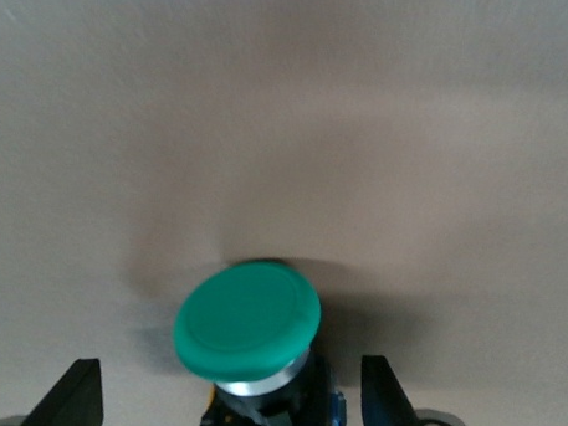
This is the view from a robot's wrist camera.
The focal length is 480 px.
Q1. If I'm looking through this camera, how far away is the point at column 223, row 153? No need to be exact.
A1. about 12 cm

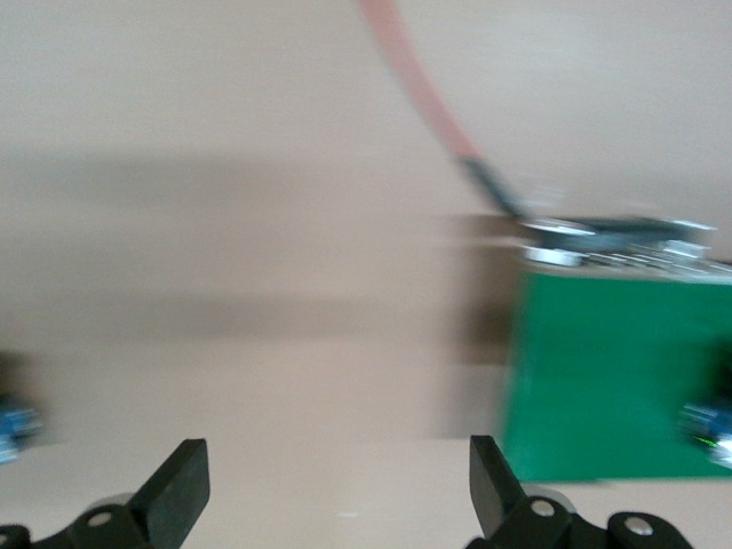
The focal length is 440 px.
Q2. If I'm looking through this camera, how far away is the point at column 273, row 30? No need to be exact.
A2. about 25 cm

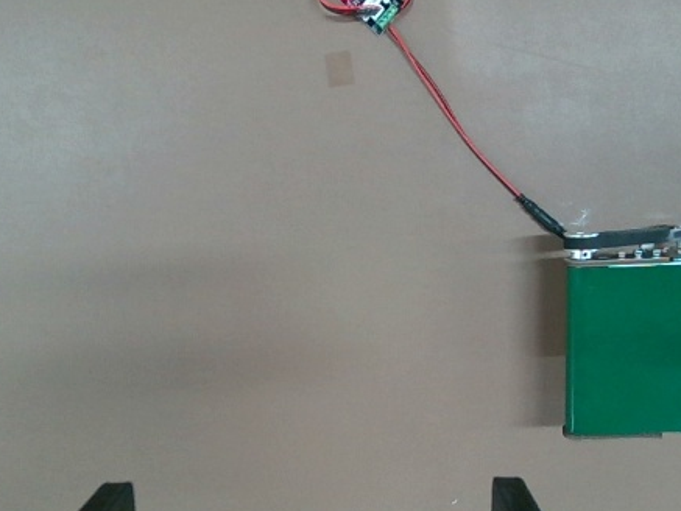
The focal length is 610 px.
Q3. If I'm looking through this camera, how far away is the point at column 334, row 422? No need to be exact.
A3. about 60 cm

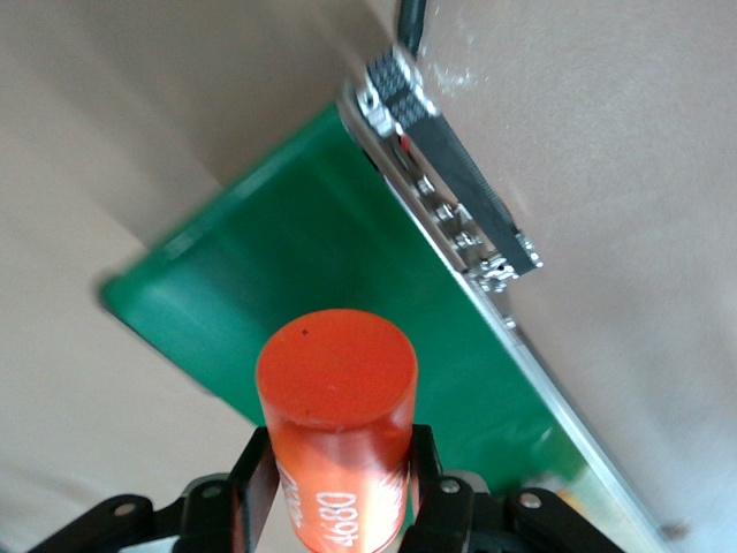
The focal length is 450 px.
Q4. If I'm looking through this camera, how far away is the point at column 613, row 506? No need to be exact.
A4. about 34 cm

